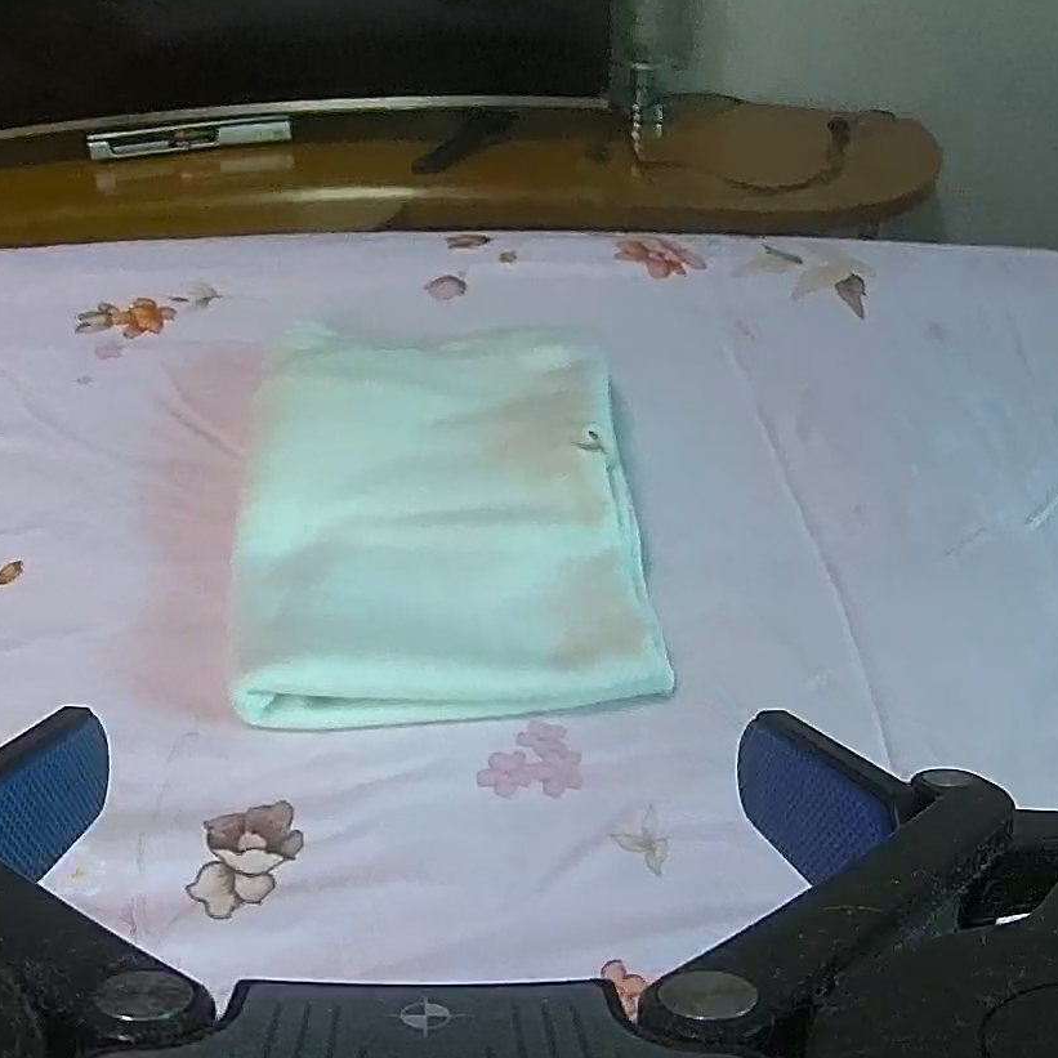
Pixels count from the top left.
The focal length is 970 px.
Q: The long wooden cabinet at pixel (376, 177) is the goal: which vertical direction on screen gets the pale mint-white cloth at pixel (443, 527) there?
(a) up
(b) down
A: (a)
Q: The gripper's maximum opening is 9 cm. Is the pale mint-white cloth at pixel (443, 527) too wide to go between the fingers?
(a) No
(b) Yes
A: (b)
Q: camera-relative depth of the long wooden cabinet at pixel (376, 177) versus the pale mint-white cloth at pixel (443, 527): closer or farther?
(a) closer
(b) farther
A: (b)
